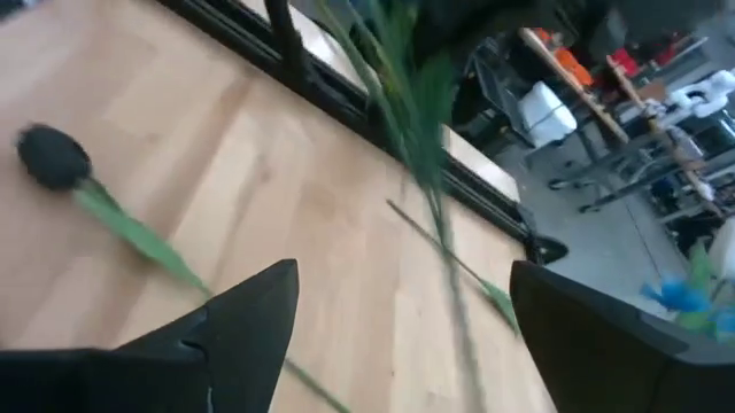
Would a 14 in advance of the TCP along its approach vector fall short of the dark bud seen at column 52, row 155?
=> No.
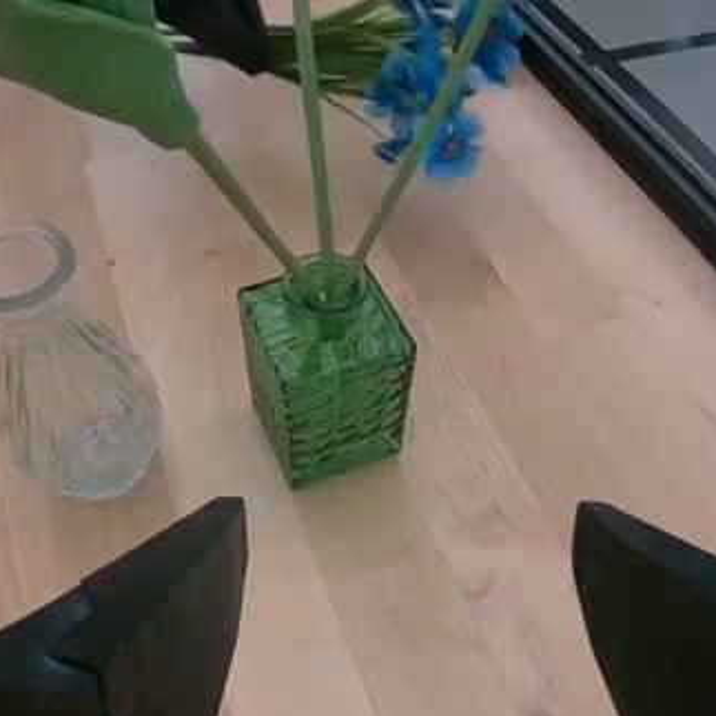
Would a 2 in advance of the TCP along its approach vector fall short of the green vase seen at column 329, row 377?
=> Yes.
